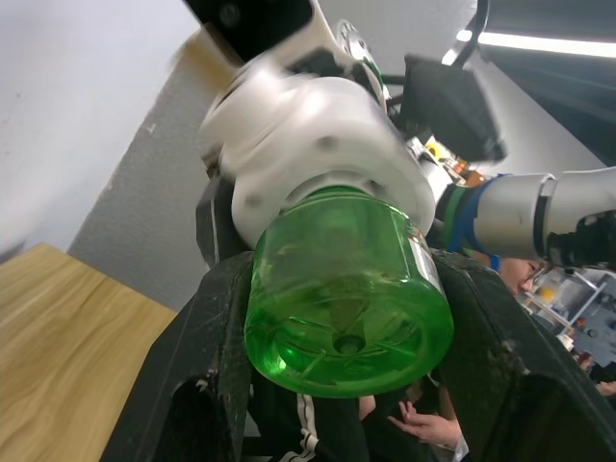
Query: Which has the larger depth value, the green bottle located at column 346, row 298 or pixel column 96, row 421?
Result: Pixel column 96, row 421
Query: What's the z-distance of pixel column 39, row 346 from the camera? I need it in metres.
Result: 0.343 m
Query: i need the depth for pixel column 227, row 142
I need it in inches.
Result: 4.4 in
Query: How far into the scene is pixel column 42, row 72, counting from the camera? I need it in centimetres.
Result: 29.7 cm
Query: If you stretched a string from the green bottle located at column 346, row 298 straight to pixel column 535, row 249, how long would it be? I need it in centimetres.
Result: 22.9 cm
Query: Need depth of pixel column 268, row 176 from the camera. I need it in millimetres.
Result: 109 mm
